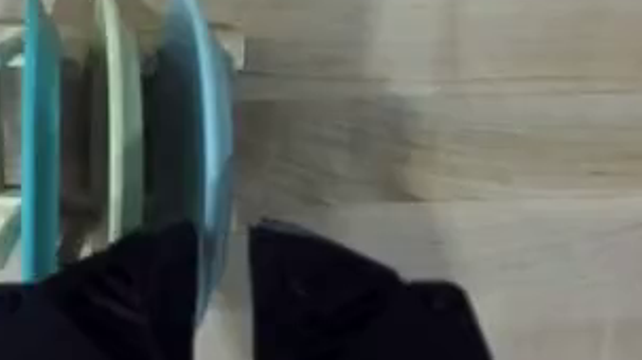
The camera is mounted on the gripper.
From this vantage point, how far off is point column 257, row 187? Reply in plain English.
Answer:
Point column 257, row 187 sits about 13.0 inches away.
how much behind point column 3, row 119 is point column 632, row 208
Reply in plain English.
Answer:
2.5 inches more distance.
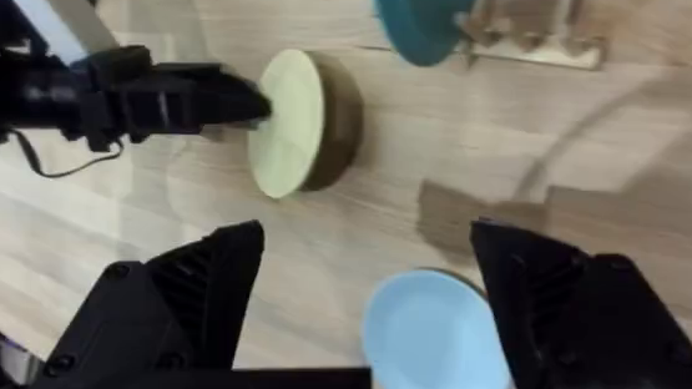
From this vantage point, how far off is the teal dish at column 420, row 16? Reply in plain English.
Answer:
The teal dish at column 420, row 16 sits about 9.0 inches away.
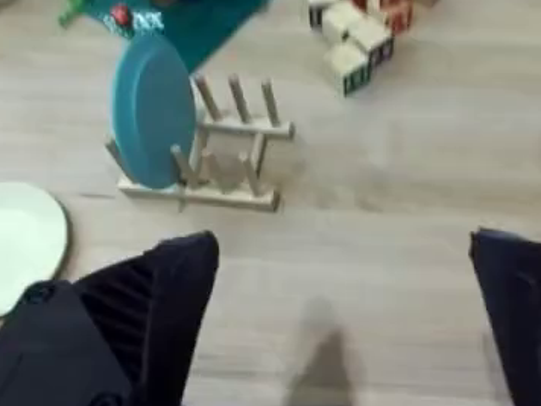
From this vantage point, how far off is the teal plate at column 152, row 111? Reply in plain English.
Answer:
The teal plate at column 152, row 111 sits about 15.8 inches away.
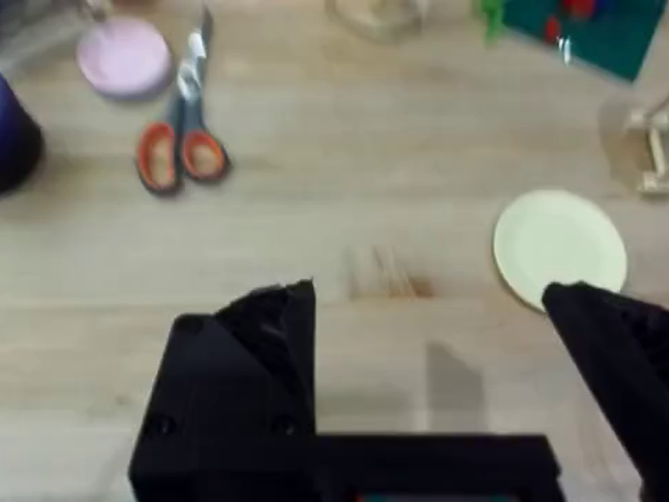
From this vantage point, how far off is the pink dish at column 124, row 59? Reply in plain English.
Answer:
The pink dish at column 124, row 59 sits about 18.6 inches away.
